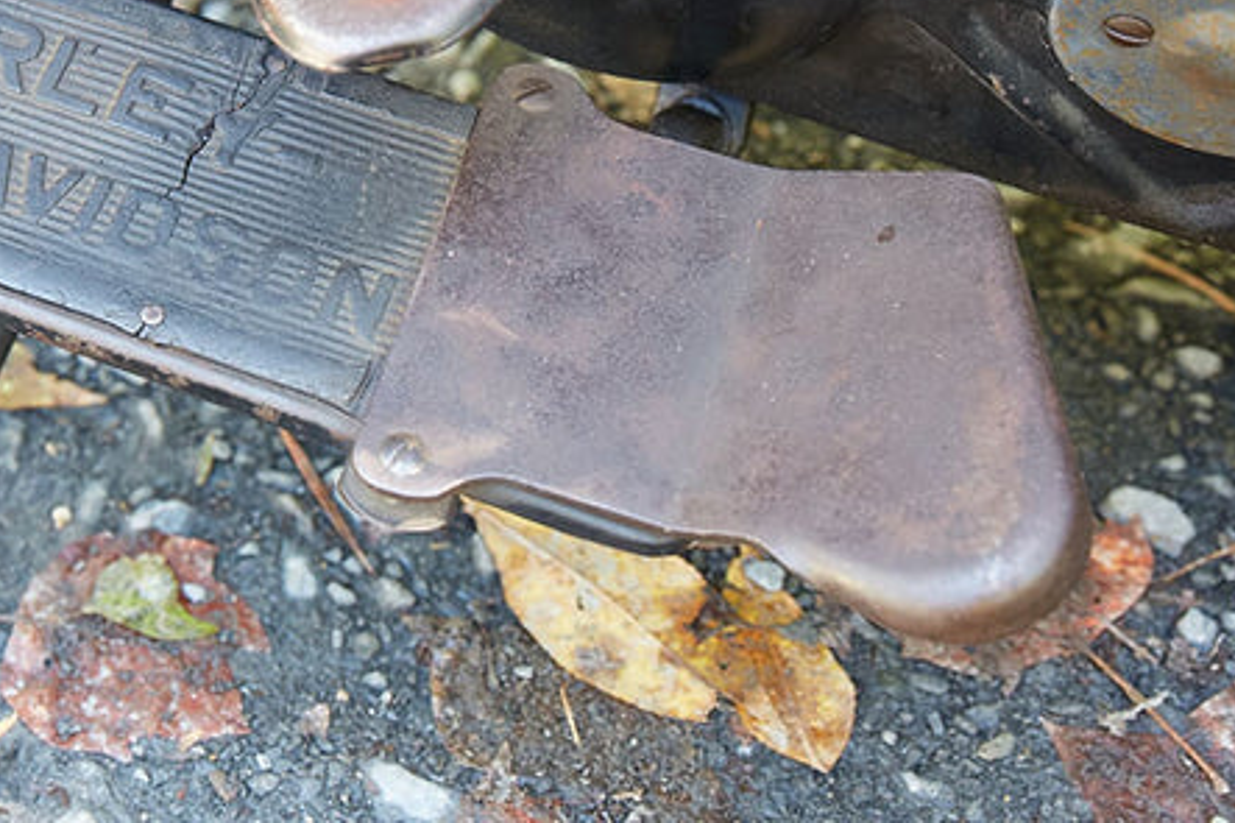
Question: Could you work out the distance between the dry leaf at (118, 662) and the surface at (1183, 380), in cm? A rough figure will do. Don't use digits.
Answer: Thirty-two centimetres

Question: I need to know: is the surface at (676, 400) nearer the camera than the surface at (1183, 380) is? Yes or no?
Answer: Yes

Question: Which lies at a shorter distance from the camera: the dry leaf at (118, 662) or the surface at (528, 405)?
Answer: The surface at (528, 405)

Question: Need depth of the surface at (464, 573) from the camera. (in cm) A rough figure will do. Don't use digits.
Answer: Ninety-three centimetres

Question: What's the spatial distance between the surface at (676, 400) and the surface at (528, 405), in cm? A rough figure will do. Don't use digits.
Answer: Three centimetres

